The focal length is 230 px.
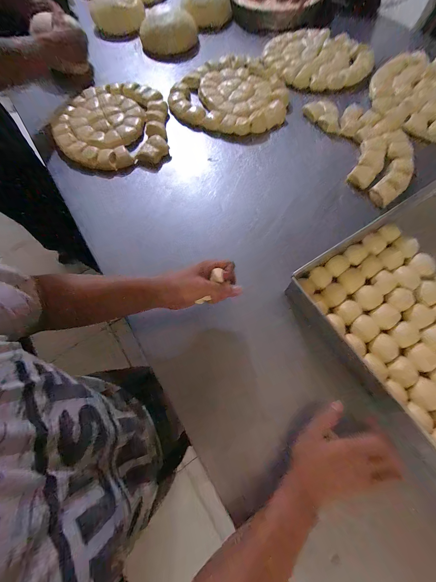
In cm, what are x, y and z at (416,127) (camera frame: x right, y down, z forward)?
(46.6, -38.2, 52.8)

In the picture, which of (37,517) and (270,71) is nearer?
(37,517)

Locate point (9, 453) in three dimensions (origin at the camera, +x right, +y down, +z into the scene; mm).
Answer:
(-134, 104, 145)

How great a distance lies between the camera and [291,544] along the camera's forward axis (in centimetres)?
25.1

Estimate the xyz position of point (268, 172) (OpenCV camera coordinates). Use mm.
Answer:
(114, -270, 513)

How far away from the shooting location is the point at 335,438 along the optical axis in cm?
29.3

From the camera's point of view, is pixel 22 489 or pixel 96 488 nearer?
pixel 22 489

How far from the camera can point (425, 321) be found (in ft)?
1.199

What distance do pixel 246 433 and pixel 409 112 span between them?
0.807 meters

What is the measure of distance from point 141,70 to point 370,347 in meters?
1.038

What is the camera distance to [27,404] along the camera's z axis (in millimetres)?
170

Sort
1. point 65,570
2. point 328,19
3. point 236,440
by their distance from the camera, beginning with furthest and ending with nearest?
point 328,19
point 236,440
point 65,570

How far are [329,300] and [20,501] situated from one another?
41.2 centimetres

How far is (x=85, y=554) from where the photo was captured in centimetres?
15.5

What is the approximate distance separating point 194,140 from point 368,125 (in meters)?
0.416

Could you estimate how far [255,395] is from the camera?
1.298 ft

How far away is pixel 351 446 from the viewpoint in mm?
284

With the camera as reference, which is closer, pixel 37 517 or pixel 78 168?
pixel 37 517

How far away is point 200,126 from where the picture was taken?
1.877 ft

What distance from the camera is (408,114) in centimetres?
54.3

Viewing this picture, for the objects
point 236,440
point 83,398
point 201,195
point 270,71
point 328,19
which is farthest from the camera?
point 328,19

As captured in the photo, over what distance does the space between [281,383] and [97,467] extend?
0.941ft

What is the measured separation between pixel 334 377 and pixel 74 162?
2.323 feet
